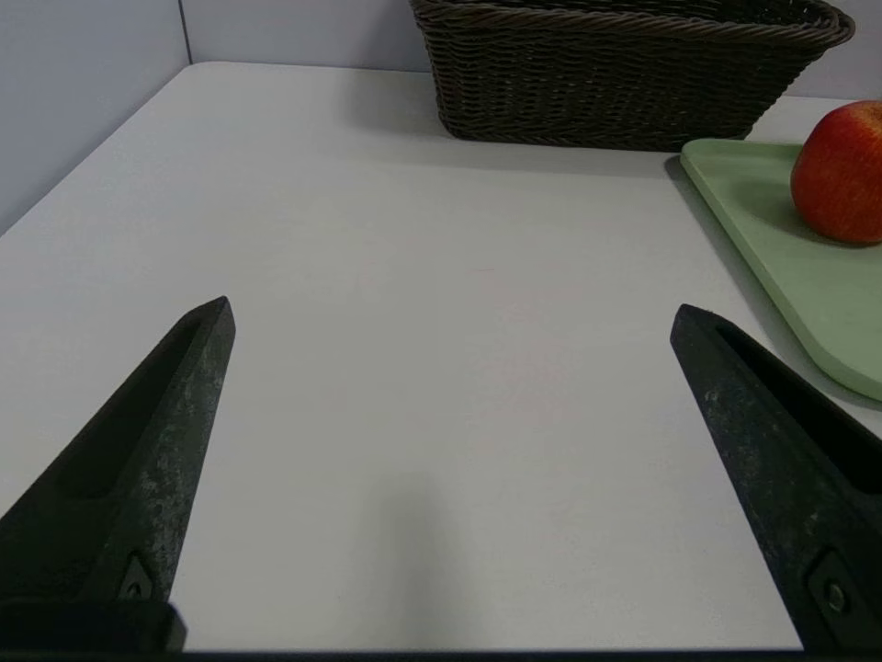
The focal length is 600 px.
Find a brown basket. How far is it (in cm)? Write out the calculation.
Position in the image: (624, 74)
Endpoints: (434, 75), (797, 75)
Size in pixels = 797 − 434 = 363 px
Physical size ≈ 24.7 cm
Distance from the camera = focal length × physical size ÷ size in pixels = 600 × 24.7 ÷ 363 = 40.8 cm
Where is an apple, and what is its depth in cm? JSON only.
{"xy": [881, 157], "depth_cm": 31.5}
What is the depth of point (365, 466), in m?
0.22
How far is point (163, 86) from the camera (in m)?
0.53
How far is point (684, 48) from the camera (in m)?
0.38
